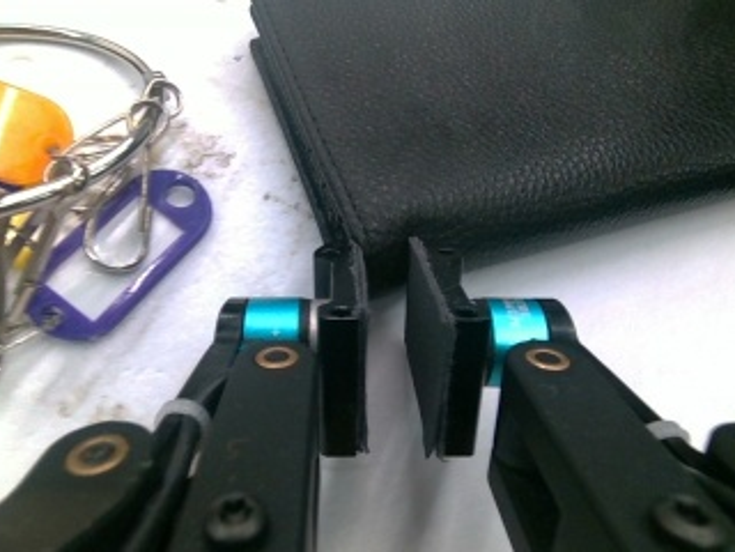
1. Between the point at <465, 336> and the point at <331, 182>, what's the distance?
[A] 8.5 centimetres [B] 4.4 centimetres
[B] 4.4 centimetres
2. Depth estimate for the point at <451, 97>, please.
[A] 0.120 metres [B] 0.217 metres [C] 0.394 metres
[A] 0.120 metres
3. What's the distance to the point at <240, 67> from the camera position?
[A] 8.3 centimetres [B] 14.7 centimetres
[B] 14.7 centimetres
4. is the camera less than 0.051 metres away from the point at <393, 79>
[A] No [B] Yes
[A] No
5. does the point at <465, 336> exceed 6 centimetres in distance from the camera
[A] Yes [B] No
[A] Yes
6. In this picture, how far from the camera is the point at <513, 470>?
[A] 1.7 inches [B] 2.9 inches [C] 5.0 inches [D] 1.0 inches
[B] 2.9 inches
